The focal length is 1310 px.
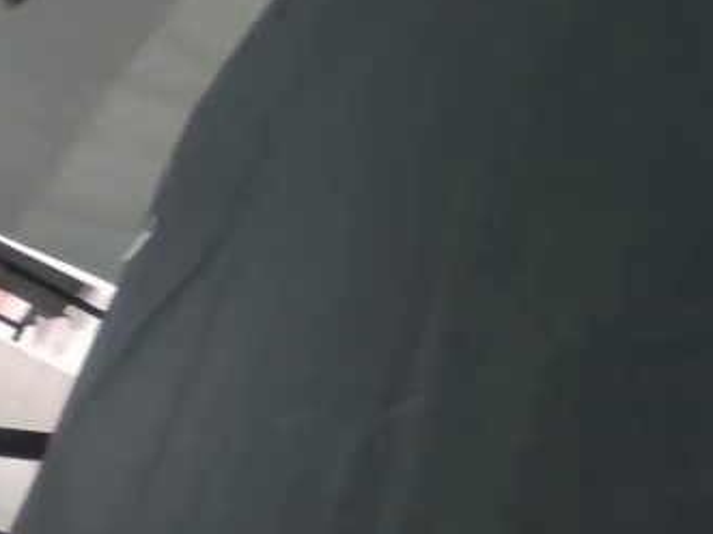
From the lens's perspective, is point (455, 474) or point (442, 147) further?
point (442, 147)

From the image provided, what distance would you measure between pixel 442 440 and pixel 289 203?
27.6 centimetres

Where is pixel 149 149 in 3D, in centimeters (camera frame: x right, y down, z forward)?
(-23.6, -13.5, 149.6)

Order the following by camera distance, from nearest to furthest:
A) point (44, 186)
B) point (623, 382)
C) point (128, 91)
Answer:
point (623, 382), point (128, 91), point (44, 186)

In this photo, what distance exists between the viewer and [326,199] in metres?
0.52

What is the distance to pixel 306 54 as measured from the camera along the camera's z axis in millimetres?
716

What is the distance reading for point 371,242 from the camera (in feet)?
1.45

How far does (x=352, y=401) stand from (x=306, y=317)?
0.09m

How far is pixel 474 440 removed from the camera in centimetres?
29.7

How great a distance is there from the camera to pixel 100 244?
64.68 inches

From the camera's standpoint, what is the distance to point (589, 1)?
378 mm

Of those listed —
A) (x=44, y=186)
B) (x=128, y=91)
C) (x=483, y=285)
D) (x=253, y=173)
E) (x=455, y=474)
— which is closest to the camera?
(x=455, y=474)

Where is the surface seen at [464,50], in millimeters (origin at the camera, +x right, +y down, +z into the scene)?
(37, -76, 460)

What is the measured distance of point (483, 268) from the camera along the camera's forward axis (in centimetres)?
34.3

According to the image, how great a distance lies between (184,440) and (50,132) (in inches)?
40.89

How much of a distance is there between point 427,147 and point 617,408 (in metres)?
0.20

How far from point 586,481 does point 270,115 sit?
499 mm

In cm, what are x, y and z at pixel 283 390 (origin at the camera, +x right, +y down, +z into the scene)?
(-2.5, 4.2, 44.1)

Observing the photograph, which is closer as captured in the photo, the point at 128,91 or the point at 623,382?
the point at 623,382

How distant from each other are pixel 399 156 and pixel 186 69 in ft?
3.17

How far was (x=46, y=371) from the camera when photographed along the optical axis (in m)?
2.67

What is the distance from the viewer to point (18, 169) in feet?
5.11

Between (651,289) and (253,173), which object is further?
(253,173)
